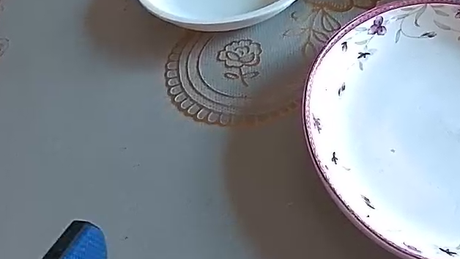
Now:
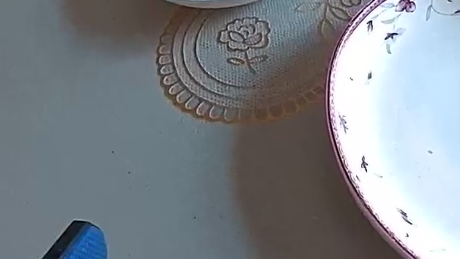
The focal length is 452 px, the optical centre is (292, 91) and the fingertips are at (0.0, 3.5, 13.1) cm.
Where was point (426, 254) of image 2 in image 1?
[385, 233]
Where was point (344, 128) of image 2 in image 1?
[318, 128]
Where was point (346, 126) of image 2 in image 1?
[319, 127]
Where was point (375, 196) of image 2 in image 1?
[343, 185]
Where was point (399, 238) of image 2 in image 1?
[363, 220]
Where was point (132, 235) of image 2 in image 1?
[135, 218]
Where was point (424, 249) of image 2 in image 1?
[383, 228]
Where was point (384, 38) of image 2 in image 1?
[357, 57]
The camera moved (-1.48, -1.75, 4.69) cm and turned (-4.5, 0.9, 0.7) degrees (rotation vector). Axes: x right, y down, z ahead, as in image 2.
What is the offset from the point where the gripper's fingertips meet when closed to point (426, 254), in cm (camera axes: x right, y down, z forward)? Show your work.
Same point in image 1: (385, 233)
Lens distortion: too large to triangulate
Depth by eye ≈ 18.6 cm
Right of the camera ≈ 6.0 cm
Down from the camera ≈ 7.3 cm
From the fingertips = (right, down, depth) − fingertips = (6.0, 7.3, 18.6) − (0.0, 3.5, 13.1) = (6.0, 3.8, 5.5) cm
Between the fingers? no
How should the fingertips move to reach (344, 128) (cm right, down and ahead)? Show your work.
Same point in image 1: (318, 128)
Lens distortion: small
Corrected for the turn = (318, 128) rotated by (4.5, -0.9, -0.7) degrees = (311, 92)
Parallax in y = 92 − 128 = -36 px
Pixels from centre = 92 − 91 = 1 px
Depth = (focal length × move down − pixels from centre × move ahead) ÷ parallax = (452 × (-1.75) − 1 × 4.69) ÷ (-36) = (-791 − 4.69) ÷ (-36) = -795.69 ÷ (-36) = 22.1 cm
Right of the camera = (x − centre x) × depth ÷ focal length = (344 − 292) × 22.1 ÷ 452 = 2.5 cm
Down from the camera = (y − centre y) × depth ÷ focal length = (128 − 91) × 22.1 ÷ 452 = 1.8 cm
From the fingertips = (right, down, depth) − fingertips = (2.5, 1.8, 22.1) − (0.0, 3.5, 13.1) = (2.5, -1.7, 9.0) cm
Between the fingers? no
